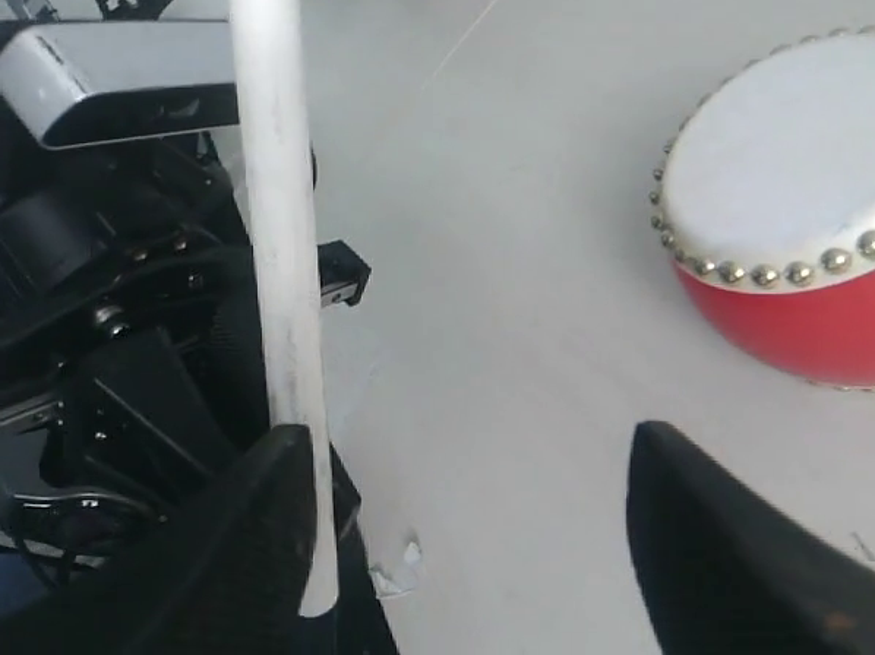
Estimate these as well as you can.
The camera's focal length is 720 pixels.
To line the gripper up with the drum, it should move 12 centimetres to the right and 2 centimetres up.
